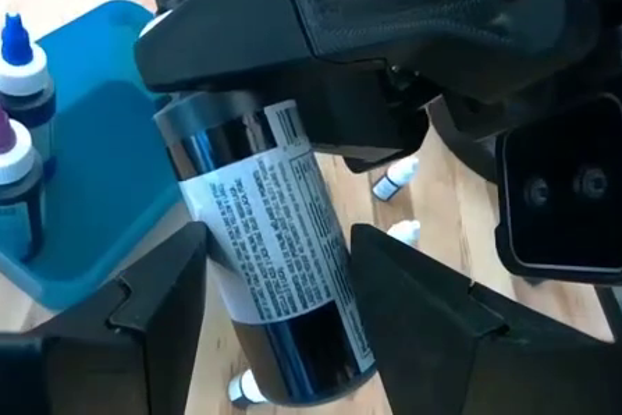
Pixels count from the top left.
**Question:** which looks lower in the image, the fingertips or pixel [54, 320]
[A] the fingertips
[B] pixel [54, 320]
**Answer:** [B] pixel [54, 320]

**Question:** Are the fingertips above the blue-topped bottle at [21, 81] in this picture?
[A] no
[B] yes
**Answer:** [A] no

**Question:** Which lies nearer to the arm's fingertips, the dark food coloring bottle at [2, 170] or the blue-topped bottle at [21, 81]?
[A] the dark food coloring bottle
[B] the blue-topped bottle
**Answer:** [A] the dark food coloring bottle

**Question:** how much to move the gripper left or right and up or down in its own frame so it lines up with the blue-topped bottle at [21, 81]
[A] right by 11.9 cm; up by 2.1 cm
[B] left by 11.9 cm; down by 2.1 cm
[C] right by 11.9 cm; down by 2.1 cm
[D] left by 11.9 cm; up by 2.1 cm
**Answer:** [D] left by 11.9 cm; up by 2.1 cm

